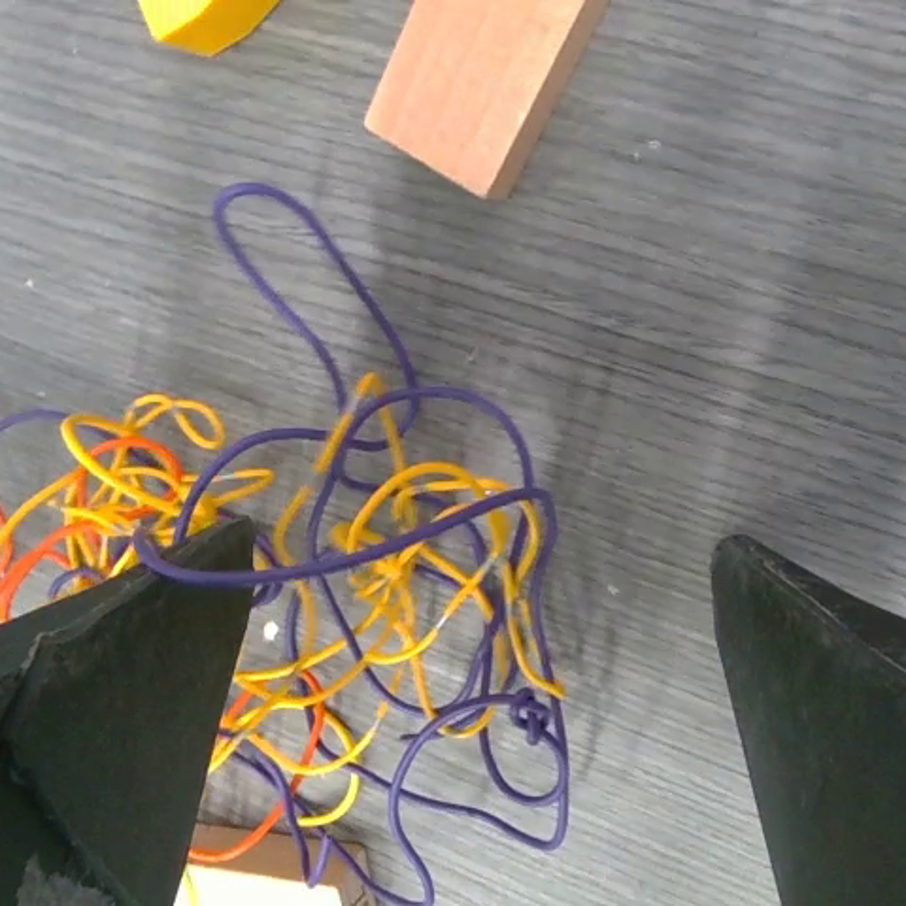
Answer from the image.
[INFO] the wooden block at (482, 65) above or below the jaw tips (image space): above
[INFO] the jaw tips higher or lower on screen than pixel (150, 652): higher
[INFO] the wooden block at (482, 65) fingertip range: 82 millimetres
